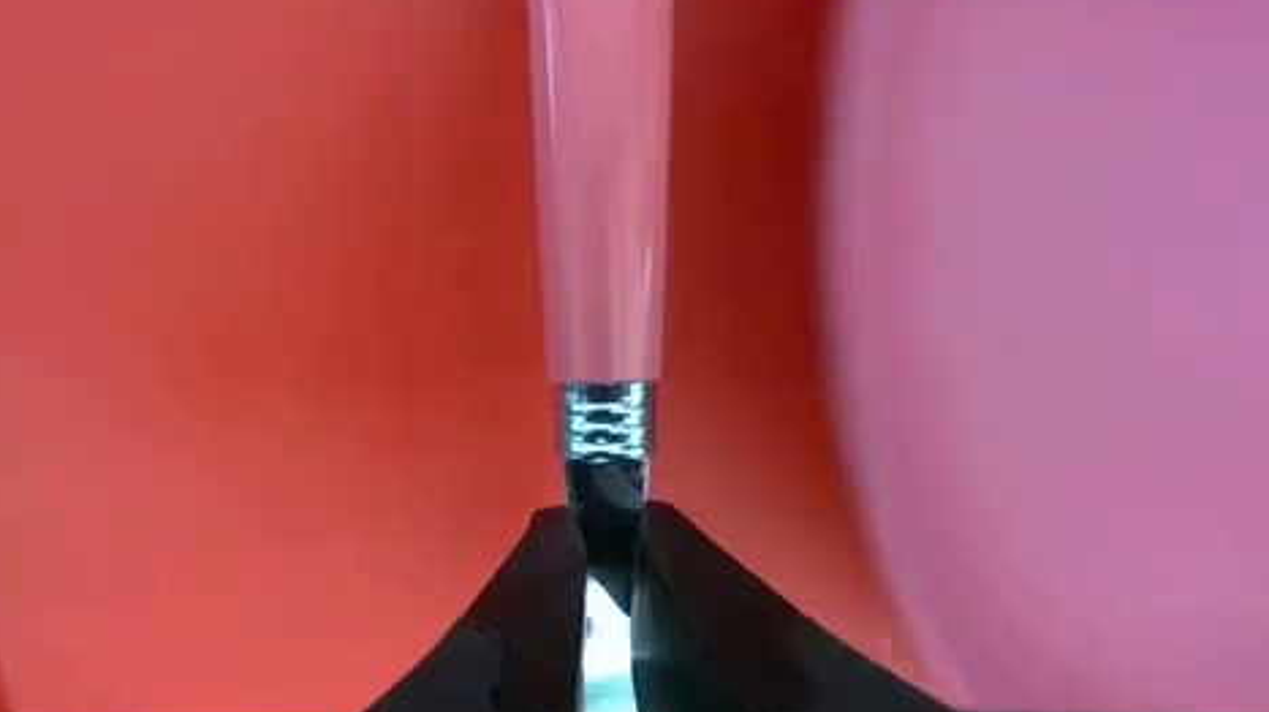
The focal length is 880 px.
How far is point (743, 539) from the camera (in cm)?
16.1
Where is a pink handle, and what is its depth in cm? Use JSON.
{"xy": [618, 156], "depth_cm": 9.4}
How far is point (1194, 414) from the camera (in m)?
0.162
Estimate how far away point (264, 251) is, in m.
0.139
